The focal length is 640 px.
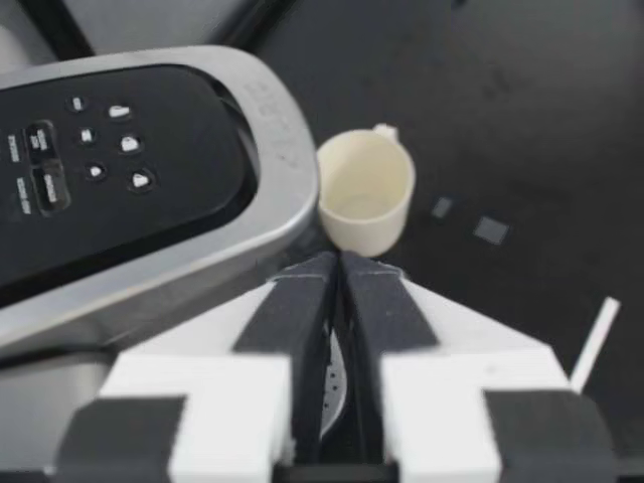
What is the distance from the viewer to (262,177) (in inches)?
8.99

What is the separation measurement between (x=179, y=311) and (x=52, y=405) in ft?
0.167

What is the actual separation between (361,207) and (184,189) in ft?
1.035

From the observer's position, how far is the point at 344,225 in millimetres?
453

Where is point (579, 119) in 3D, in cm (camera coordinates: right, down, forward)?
(20.4, -10.2, 55.2)

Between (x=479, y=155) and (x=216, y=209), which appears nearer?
(x=216, y=209)

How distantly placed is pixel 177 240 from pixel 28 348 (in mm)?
58

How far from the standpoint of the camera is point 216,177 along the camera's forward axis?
0.223 meters

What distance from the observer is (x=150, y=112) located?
9.11 inches

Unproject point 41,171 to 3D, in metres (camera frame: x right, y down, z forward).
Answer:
(-0.101, -0.022, 0.216)

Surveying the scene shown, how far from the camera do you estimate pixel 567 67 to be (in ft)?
1.875

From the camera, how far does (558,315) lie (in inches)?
19.24

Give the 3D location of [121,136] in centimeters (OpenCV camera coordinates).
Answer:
(-7.7, -3.6, 22.5)

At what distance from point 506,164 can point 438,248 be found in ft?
0.315

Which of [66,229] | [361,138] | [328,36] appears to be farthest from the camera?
[328,36]

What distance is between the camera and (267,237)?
21.8 cm

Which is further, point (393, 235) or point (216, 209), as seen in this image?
point (393, 235)

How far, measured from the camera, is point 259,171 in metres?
0.231

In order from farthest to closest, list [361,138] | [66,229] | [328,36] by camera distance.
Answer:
[328,36] → [361,138] → [66,229]

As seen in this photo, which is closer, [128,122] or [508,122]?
[128,122]

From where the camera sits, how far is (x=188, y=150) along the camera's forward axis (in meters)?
0.226

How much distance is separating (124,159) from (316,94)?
383mm

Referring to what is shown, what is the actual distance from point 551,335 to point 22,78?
39.3 cm
